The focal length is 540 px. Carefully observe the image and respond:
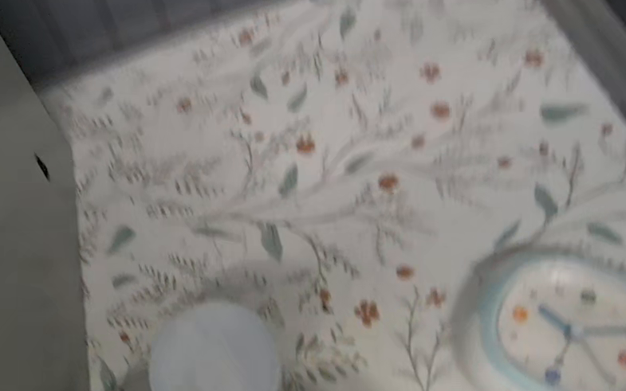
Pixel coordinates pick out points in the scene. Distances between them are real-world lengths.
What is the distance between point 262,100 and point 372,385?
0.857ft

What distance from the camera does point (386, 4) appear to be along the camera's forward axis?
563 millimetres

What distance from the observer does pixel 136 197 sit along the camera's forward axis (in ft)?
1.52

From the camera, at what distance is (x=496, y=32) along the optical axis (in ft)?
1.74

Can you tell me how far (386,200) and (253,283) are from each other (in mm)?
118

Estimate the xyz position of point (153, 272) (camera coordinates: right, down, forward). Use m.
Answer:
(-0.130, 0.058, 0.419)

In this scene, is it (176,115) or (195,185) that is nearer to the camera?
(195,185)

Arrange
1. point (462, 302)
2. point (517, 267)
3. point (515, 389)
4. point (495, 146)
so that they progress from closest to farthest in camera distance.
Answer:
point (515, 389) → point (517, 267) → point (462, 302) → point (495, 146)

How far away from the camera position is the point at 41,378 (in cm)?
29.0

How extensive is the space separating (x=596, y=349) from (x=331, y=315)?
150 millimetres

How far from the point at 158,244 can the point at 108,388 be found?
121mm

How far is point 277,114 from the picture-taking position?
0.50 meters

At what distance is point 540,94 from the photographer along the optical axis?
0.49 metres

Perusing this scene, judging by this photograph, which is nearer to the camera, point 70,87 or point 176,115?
point 176,115

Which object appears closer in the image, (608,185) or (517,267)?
(517,267)

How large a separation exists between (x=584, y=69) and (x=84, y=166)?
415mm

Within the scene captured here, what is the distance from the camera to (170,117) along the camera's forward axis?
511 millimetres

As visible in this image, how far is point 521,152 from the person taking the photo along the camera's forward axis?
459 millimetres

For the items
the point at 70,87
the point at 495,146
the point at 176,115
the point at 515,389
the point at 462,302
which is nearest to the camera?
the point at 515,389

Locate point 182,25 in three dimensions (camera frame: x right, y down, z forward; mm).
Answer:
(-144, -169, 593)

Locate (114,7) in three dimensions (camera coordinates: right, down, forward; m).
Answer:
(-0.210, -0.184, 0.565)

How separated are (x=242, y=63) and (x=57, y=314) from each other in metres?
0.30

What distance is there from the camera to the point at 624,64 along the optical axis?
0.53m
